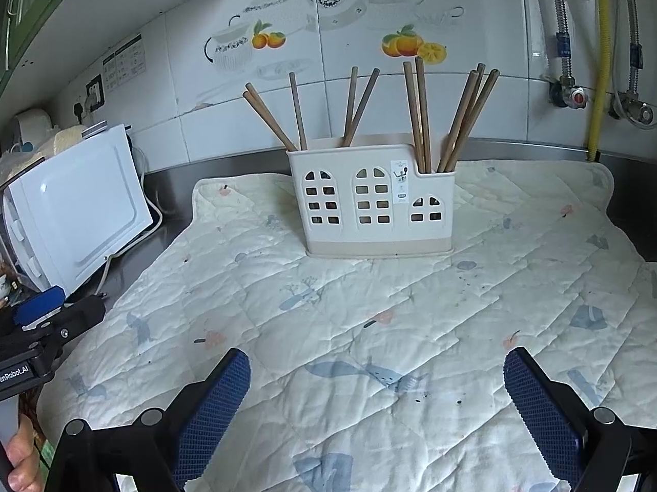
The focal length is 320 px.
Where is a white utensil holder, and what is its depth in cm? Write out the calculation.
Pixel: (365, 199)
Endpoints: (297, 200), (454, 192)
Size in the image = sqrt((454 - 297)^2 + (200 - 192)^2) = 157 px
True size ≈ 18.6 cm
Distance = focal length * true size / size in the image = 320 * 18.6 / 157 = 37.9 cm
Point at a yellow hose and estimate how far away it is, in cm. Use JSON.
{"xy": [596, 132], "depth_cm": 39.7}
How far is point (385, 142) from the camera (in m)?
0.37
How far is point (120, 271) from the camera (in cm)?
45.9
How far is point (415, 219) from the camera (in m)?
0.37
